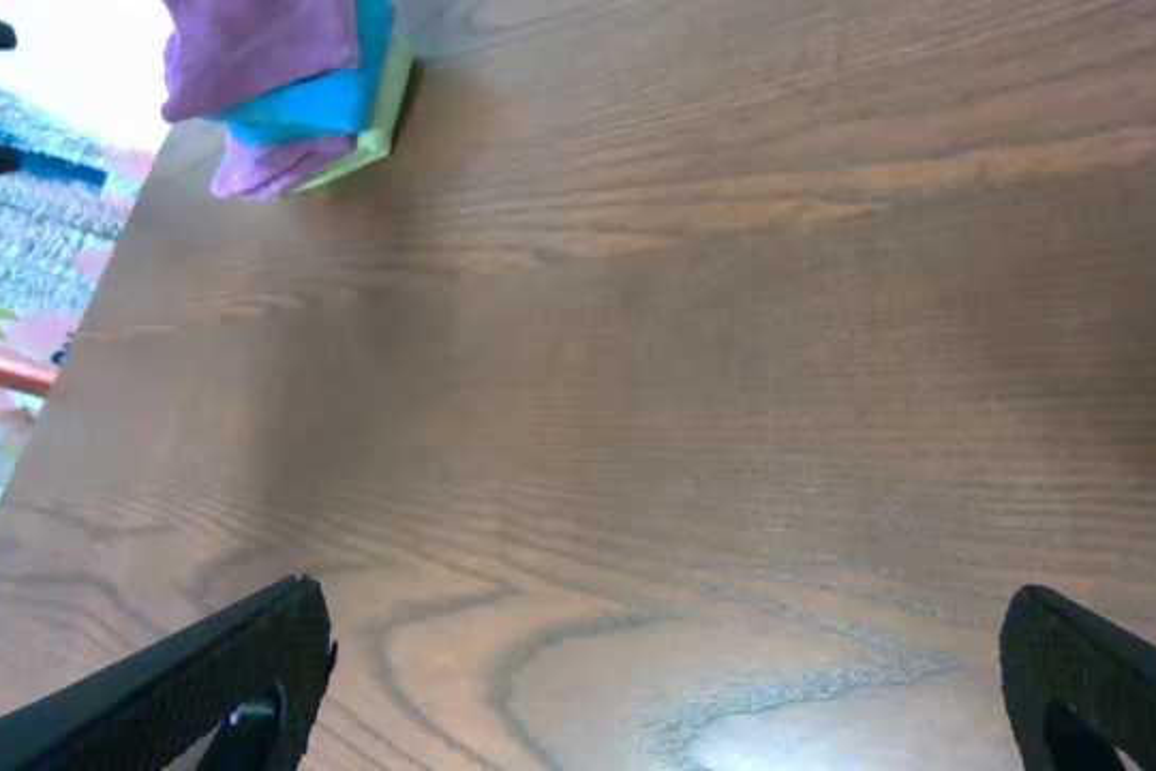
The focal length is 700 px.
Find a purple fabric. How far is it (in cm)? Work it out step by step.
Location: (249, 46)
Edge pixels: (165, 61), (358, 61)
Span in pixels = 358 - 165 = 193 px
Actual span ≈ 14.2 cm
Distance from the camera = focal length · actual span / span in pixels = 700 · 14.2 / 193 = 51.5 cm
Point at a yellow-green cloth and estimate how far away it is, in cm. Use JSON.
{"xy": [373, 140], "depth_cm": 53.9}
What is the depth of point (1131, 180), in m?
0.247
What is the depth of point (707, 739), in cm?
25.9
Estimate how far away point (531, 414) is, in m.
0.368
